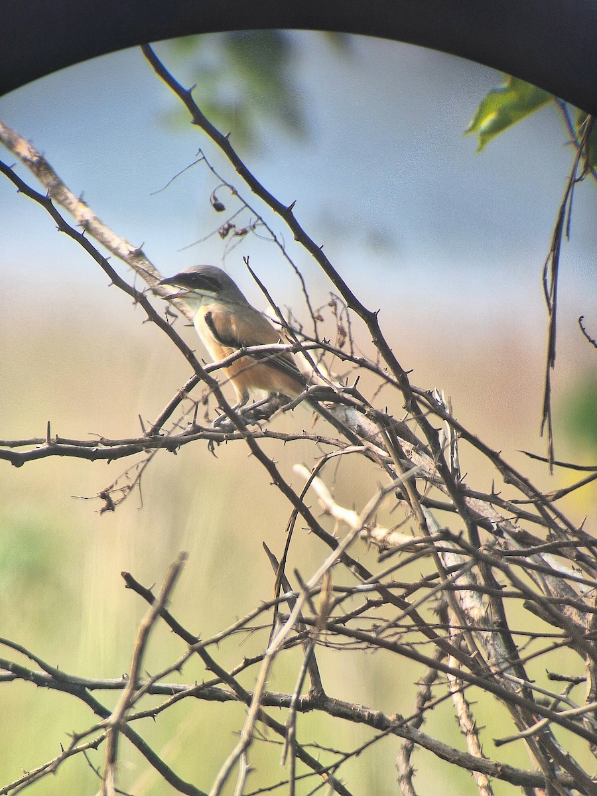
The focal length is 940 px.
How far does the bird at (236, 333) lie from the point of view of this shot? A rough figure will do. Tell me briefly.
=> About 50 centimeters.
